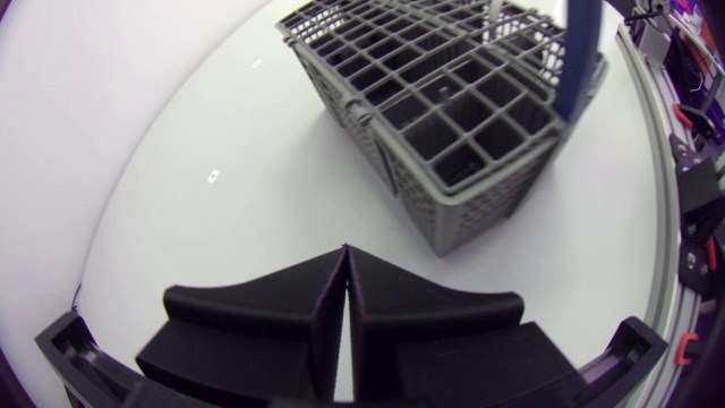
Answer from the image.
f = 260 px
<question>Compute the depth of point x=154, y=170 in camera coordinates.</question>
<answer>369 mm</answer>
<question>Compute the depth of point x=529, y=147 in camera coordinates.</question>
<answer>100 mm</answer>
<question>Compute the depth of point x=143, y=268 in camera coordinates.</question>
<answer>274 mm</answer>
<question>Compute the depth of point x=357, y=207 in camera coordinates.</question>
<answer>220 mm</answer>
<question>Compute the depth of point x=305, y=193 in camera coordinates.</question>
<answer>244 mm</answer>
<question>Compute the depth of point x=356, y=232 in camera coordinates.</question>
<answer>210 mm</answer>
